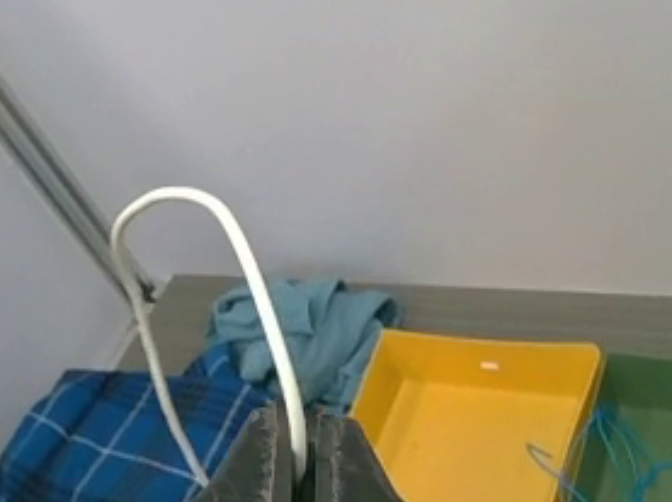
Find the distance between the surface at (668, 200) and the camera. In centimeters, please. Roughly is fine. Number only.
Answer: 71
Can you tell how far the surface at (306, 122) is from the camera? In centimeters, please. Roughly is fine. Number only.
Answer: 80
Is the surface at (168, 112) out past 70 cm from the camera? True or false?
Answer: True
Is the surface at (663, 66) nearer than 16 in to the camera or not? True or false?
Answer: False
